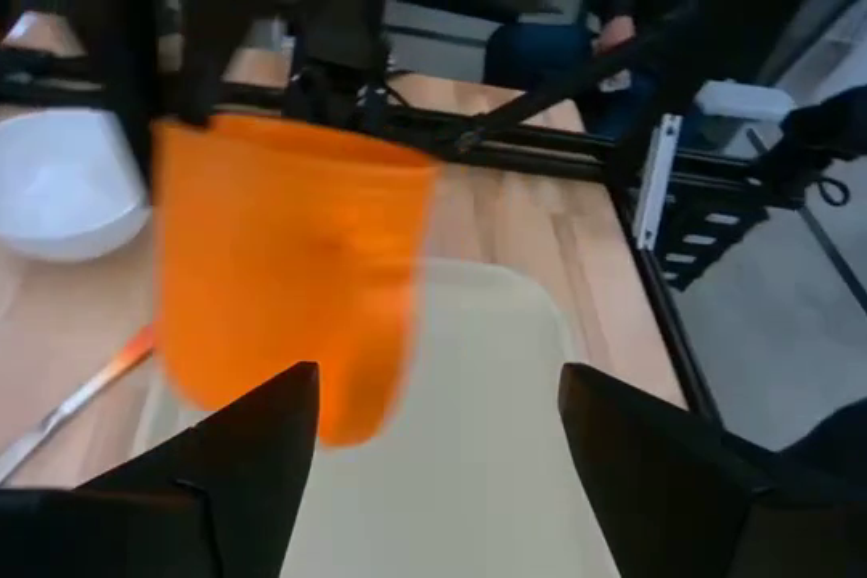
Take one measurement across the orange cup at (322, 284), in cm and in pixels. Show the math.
Actual span ~ 7.4 cm
Edge pixels: (161, 261), (413, 297)
Span in the image = sqrt((413 - 161)**2 + (297 - 261)**2) = 255 px
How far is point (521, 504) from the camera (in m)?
0.405
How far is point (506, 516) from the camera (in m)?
0.398
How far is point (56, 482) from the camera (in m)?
0.358
